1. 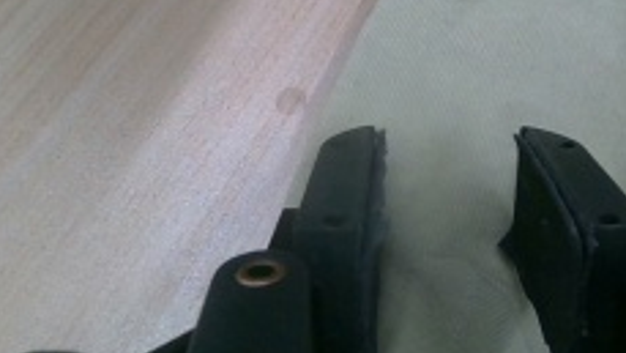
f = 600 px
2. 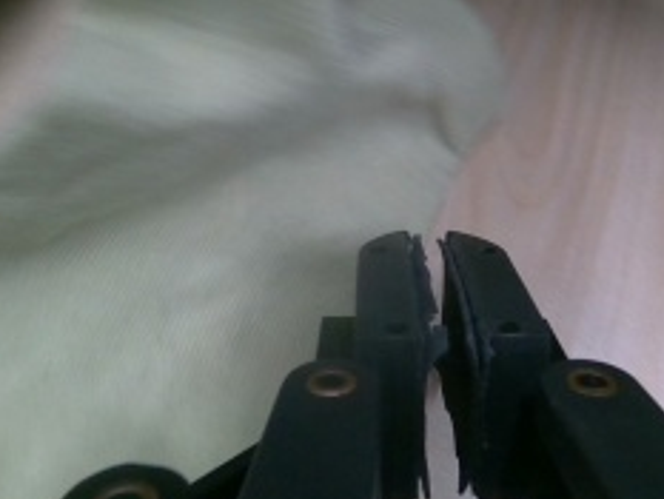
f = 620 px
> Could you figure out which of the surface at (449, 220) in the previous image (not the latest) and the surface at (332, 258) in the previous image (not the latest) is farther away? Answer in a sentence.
That would be the surface at (449, 220) in the previous image (not the latest).
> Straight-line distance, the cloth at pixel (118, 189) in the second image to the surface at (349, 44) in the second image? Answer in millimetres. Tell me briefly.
Roughly 58 millimetres in a straight line.
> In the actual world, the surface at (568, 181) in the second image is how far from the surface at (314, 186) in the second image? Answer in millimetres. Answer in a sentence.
It comes to 62 millimetres.
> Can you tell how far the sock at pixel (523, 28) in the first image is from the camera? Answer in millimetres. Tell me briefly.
131 millimetres.
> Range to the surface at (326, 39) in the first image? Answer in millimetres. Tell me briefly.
128 millimetres or so.
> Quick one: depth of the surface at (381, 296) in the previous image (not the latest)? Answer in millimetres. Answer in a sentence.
The surface at (381, 296) in the previous image (not the latest) sits about 93 millimetres away.
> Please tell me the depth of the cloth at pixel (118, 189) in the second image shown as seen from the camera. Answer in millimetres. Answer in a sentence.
Its depth is about 100 millimetres.
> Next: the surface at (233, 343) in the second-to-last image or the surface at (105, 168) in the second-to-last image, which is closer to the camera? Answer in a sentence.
That's the surface at (233, 343) in the second-to-last image.
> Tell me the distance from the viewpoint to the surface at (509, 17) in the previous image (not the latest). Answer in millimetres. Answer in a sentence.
It's 132 millimetres away.
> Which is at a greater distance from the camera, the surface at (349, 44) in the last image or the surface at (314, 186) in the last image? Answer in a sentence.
My answer is the surface at (349, 44) in the last image.
